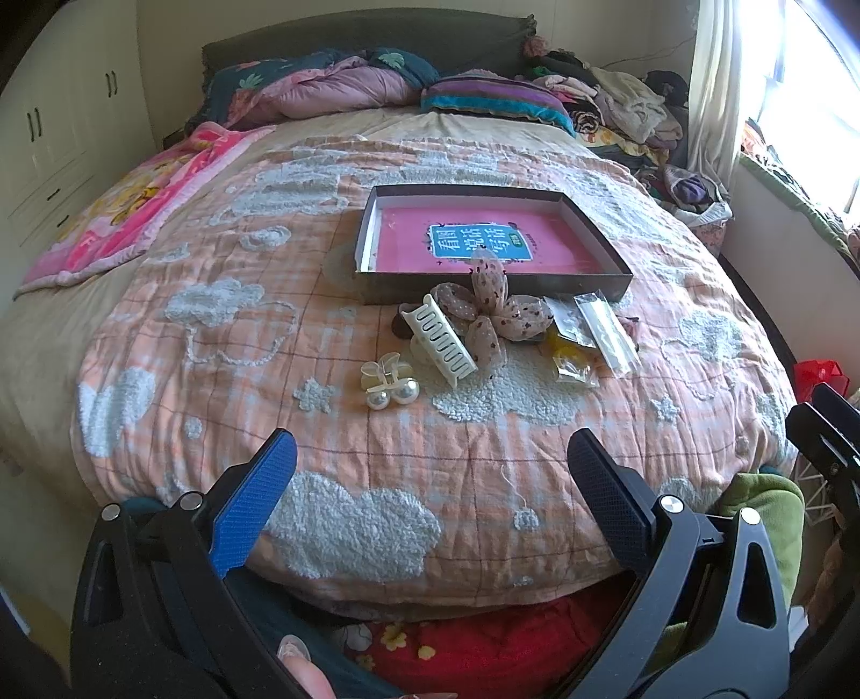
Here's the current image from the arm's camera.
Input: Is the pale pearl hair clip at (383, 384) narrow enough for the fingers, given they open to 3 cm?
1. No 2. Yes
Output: 1. No
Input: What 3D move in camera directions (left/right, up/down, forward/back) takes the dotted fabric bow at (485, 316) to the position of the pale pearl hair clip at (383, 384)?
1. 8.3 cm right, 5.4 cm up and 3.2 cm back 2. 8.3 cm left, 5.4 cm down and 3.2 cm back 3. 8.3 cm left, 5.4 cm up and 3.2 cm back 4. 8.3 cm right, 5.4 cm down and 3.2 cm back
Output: 2. 8.3 cm left, 5.4 cm down and 3.2 cm back
